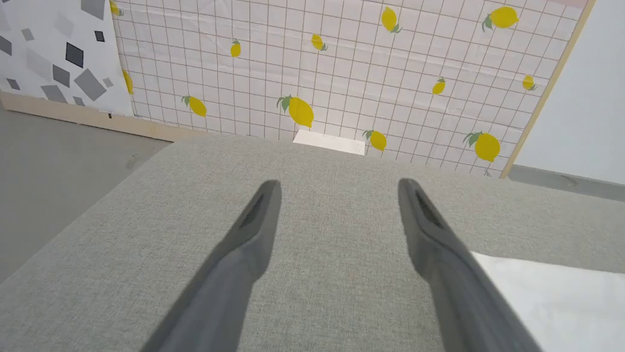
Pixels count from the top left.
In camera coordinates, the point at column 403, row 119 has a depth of 90.5 centimeters.
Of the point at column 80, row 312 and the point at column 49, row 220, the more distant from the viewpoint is the point at column 49, row 220.
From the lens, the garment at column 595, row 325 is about 23.0 centimeters away.
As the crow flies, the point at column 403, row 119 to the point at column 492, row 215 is 60.4 centimeters.
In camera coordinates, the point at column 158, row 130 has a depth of 108.6 centimeters.
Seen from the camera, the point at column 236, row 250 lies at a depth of 8.5 centimeters.
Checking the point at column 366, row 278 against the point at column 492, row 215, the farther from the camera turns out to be the point at column 492, row 215.
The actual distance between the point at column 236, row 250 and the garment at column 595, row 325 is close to 31.3 centimeters.
